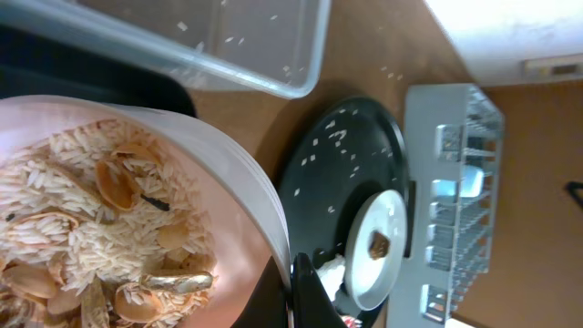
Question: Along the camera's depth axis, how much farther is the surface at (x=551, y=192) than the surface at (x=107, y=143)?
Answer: 0.706m.

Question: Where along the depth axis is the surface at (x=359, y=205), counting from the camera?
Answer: 0.434m.

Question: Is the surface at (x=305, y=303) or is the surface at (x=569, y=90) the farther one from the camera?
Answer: The surface at (x=569, y=90).

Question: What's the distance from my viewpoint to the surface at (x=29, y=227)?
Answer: 0.112m.

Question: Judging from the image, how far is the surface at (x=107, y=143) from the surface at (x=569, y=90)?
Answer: 1.145m.

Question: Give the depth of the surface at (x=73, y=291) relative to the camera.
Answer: 0.119m.

